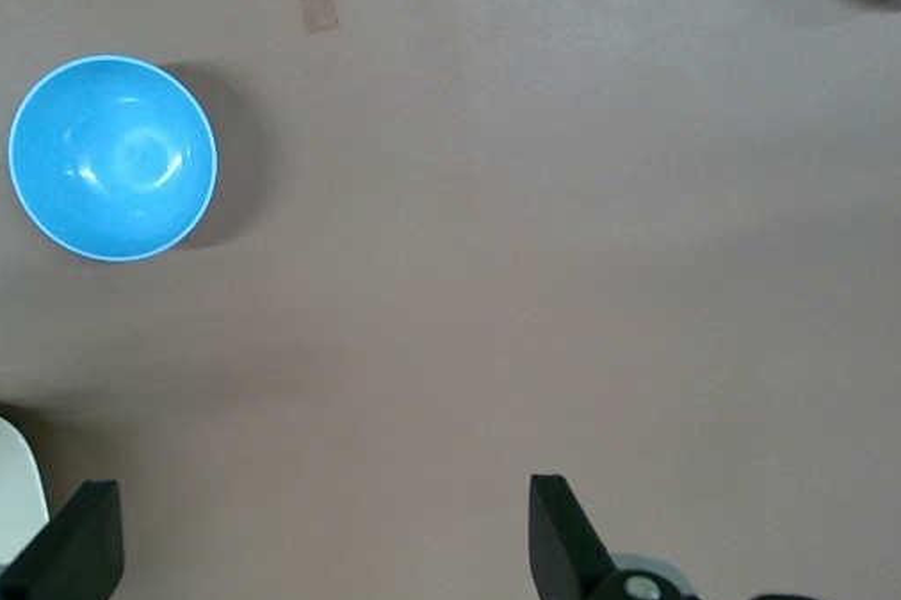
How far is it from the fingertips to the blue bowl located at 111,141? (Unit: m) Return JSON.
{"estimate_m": 0.391}
